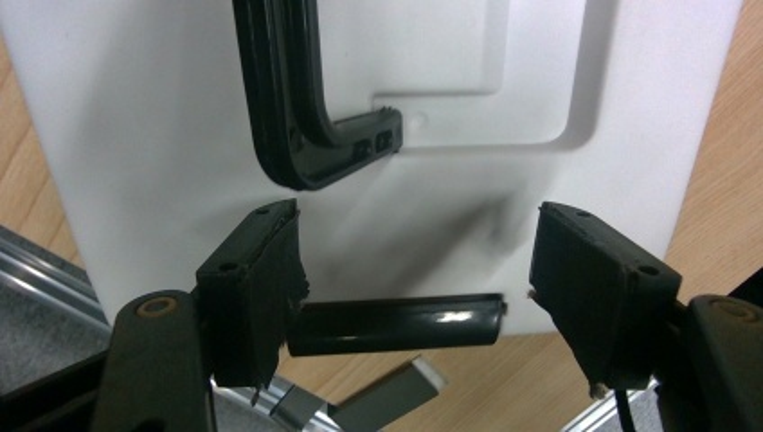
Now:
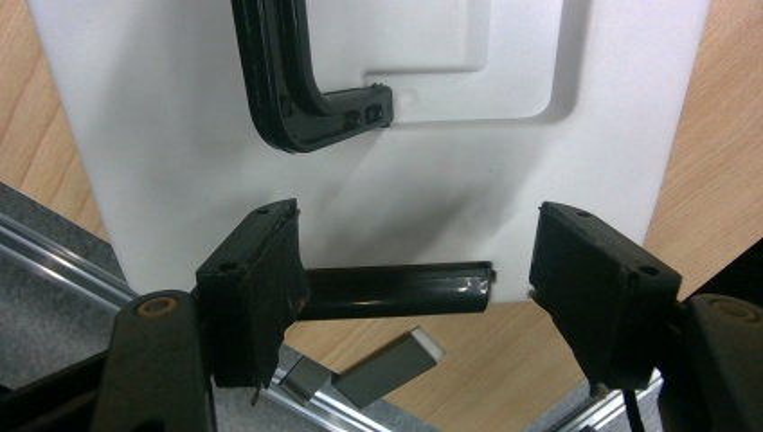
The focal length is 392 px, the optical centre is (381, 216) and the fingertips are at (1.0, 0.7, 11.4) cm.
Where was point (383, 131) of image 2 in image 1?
[391, 158]
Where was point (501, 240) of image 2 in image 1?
[512, 268]
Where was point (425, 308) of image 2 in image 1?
[431, 342]
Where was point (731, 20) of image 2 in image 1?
[745, 43]
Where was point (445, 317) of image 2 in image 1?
[448, 348]
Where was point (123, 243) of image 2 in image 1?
[97, 264]
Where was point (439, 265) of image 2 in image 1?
[445, 297]
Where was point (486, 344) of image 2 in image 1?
[489, 373]
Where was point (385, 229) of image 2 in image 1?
[389, 259]
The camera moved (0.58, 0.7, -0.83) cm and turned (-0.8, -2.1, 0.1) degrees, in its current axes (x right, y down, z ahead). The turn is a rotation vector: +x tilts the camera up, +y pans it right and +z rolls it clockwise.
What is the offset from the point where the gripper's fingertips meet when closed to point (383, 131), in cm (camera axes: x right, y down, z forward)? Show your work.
Same point in image 1: (391, 158)
Lens distortion: small
Without the rotation = (391, 158) rotated by (0.8, 2.1, -0.1) degrees = (405, 152)
Disparity in x = 405 − 383 = 22 px
Pixels from centre = 405 − 381 = 24 px
Depth = (focal length × move right − pixels from centre × move ahead) ÷ disparity = (392 × 0.58 − 24 × (-0.83)) ÷ 22 = (227.36 − (-19.92)) ÷ 22 = 247.28 ÷ 22 = 11.2 cm
Right of the camera = (x − centre x) × depth ÷ focal length = (383 − 381) × 11.2 ÷ 392 = 0.1 cm
Down from the camera = (y − centre y) × depth ÷ focal length = (131 − 216) × 11.2 ÷ 392 = -2.4 cm
From the fingertips = (right, down, depth) − fingertips = (0.1, -2.4, 11.2) − (1.0, 0.7, 11.4) = (-0.9, -3.1, -0.2) cm
Would closing now pinch that exact spot? no
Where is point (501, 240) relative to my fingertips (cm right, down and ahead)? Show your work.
Same point in image 1: (512, 268)
Lens distortion: small
Without the rotation = (512, 268) rotated by (0.8, 2.1, -0.1) degrees = (528, 263)
Disparity in x = 528 − 501 = 27 px
Pixels from centre = 528 − 381 = 147 px
Depth = (focal length × move right − pixels from centre × move ahead) ÷ disparity = (392 × 0.58 − 147 × (-0.83)) ÷ 27 = (227.36 − (-122.01)) ÷ 27 = 349.37 ÷ 27 = 12.9 cm
Right of the camera = (x − centre x) × depth ÷ focal length = (501 − 381) × 12.9 ÷ 392 = 3.9 cm
Down from the camera = (y − centre y) × depth ÷ focal length = (240 − 216) × 12.9 ÷ 392 = 0.8 cm
From the fingertips = (right, down, depth) − fingertips = (3.9, 0.8, 12.9) − (1.0, 0.7, 11.4) = (2.9, 0.1, 1.5) cm
Would closing now pinch that exact spot? maybe
